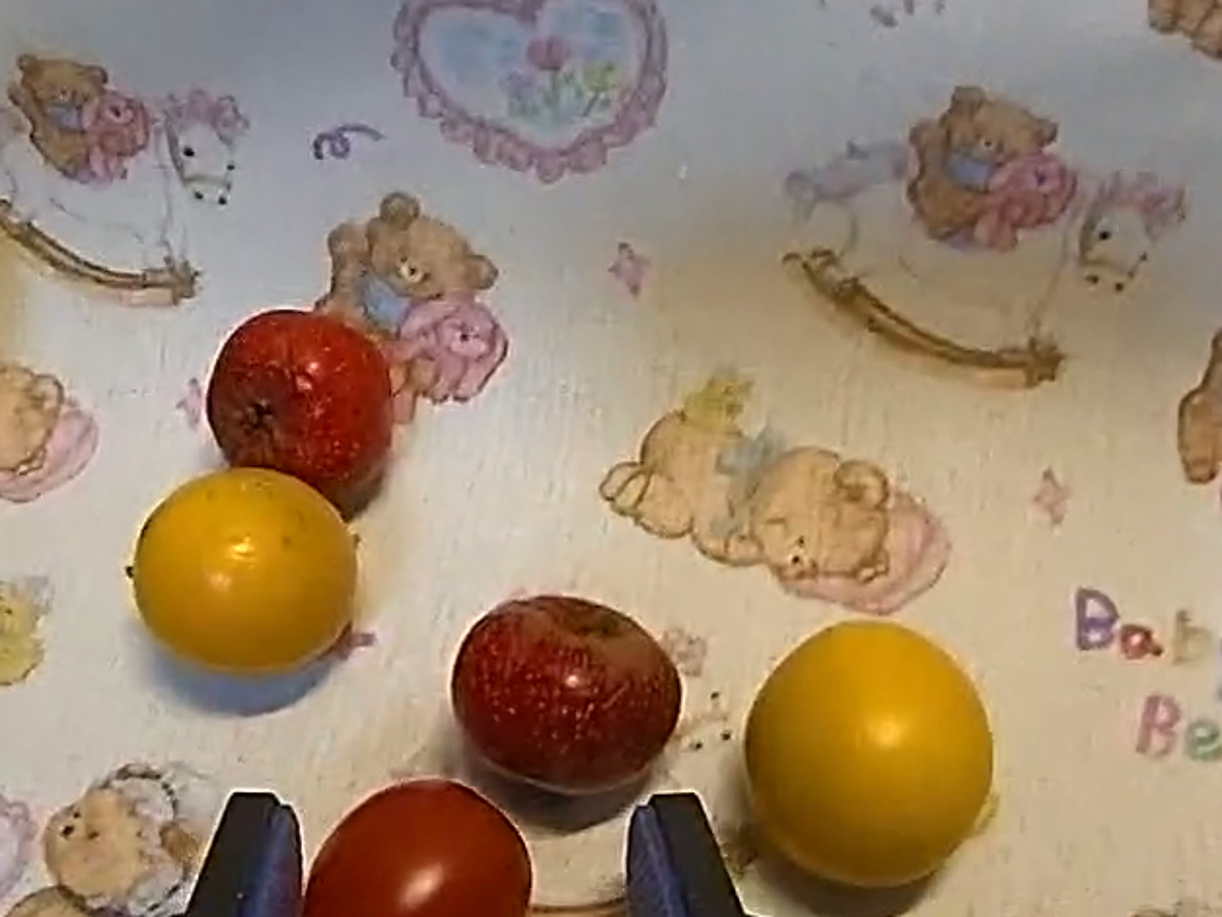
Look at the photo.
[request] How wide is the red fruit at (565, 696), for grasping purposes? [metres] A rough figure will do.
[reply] ~0.03 metres.
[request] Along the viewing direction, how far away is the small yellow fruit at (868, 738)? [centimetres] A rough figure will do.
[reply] ~12 centimetres.
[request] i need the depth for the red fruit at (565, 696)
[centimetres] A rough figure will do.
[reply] ~13 centimetres.
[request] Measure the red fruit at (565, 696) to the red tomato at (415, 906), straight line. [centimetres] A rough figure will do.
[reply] ~3 centimetres.
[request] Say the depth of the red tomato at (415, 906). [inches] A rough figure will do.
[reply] ~5 inches.
